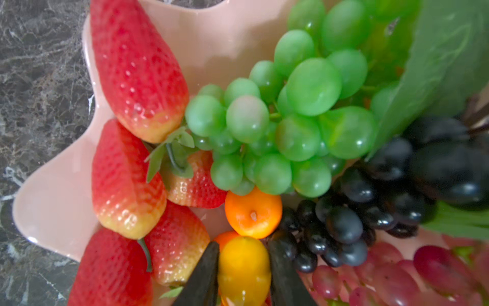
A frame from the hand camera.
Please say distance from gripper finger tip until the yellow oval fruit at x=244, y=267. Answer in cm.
1.8 cm
